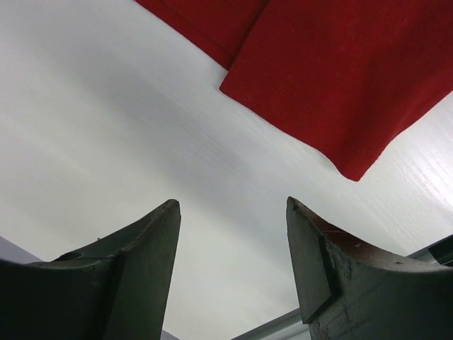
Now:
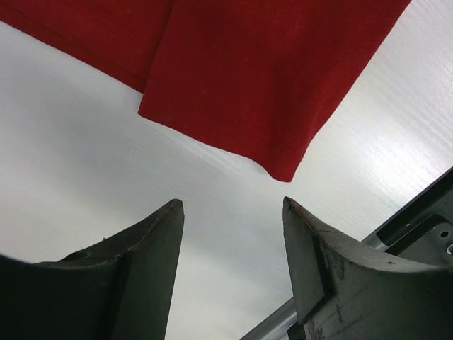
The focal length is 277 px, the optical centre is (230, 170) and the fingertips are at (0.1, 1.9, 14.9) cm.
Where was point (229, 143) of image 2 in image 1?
[303, 132]
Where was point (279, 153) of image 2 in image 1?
[354, 151]
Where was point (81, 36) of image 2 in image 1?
[179, 3]
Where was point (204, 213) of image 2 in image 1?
[257, 197]
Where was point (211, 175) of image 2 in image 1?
[275, 161]
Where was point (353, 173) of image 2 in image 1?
[424, 184]
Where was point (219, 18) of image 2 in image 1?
[323, 1]
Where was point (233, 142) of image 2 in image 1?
[308, 132]
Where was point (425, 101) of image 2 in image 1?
out of view
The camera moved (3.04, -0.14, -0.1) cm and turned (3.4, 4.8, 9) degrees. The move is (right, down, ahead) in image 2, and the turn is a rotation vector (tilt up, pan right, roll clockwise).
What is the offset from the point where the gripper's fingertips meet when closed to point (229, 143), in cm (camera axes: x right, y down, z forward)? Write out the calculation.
Match in image 1: (303, 132)
Lens distortion: small
Without the rotation = (303, 132) rotated by (-3.4, -4.8, -9) degrees = (273, 140)
Disparity in x = 273 - 229 = 44 px
Pixels from centre = 273 - 230 = 43 px
Depth = (focal length * move right - pixels from centre * move ahead) / disparity = (277 * 3.04 - 43 * (-0.1)) / 44 = (842.08 - (-4.3)) / 44 = 846.38 / 44 = 19.2 cm
Right of the camera = (x - centre x) * depth / focal length = (229 - 230) * 19.2 / 277 = -0.1 cm
Down from the camera = (y - centre y) * depth / focal length = (143 - 170) * 19.2 / 277 = -1.9 cm
Offset = (right, down, depth) - fingertips = (-0.1, -1.9, 19.2) - (0.1, 1.9, 14.9) = (-0.2, -3.8, 4.3) cm
Is that point where the fingertips would close? no
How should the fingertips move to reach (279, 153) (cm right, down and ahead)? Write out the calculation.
Match in image 1: (354, 151)
Lens distortion: small
Without the rotation = (354, 151) rotated by (-3.4, -4.8, -9) degrees = (324, 151)
Disparity in x = 324 - 279 = 45 px
Pixels from centre = 324 - 230 = 94 px
Depth = (focal length * move right - pixels from centre * move ahead) / disparity = (277 * 3.04 - 94 * (-0.1)) / 45 = (842.08 - (-9.4)) / 45 = 851.48 / 45 = 18.9 cm
Right of the camera = (x - centre x) * depth / focal length = (279 - 230) * 18.9 / 277 = 3.3 cm
Down from the camera = (y - centre y) * depth / focal length = (153 - 170) * 18.9 / 277 = -1.2 cm
Offset = (right, down, depth) - fingertips = (3.3, -1.2, 18.9) - (0.1, 1.9, 14.9) = (3.2, -3.1, 4.0) cm
Is that point where the fingertips would close? no
